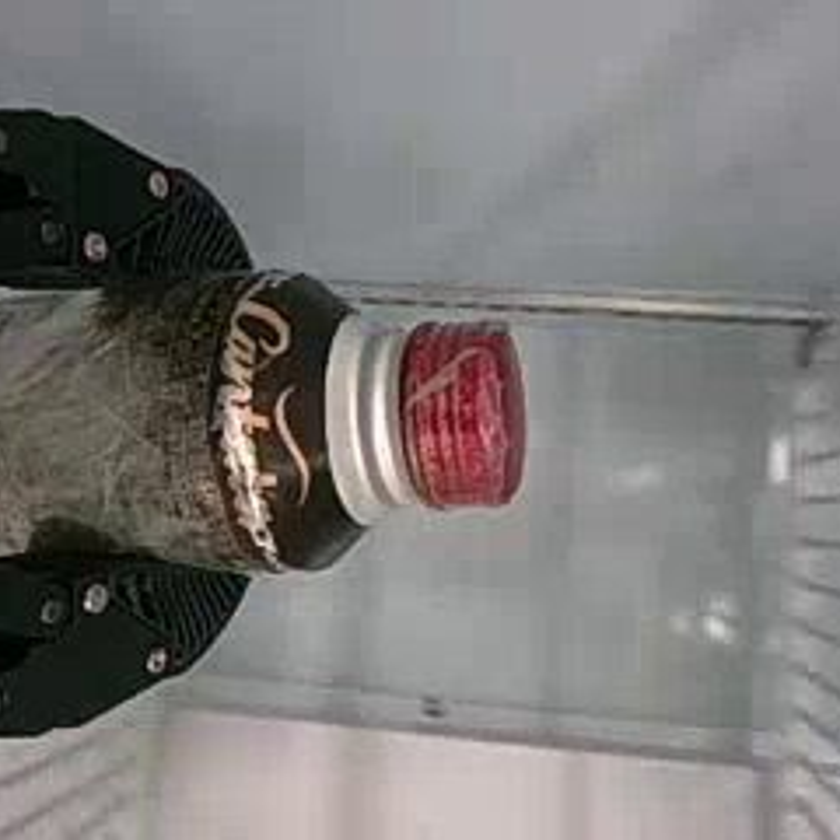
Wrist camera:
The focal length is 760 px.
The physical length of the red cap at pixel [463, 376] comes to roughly 1.2 in.
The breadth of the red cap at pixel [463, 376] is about 0.8 in.
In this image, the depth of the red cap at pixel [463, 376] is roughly 4.9 in.
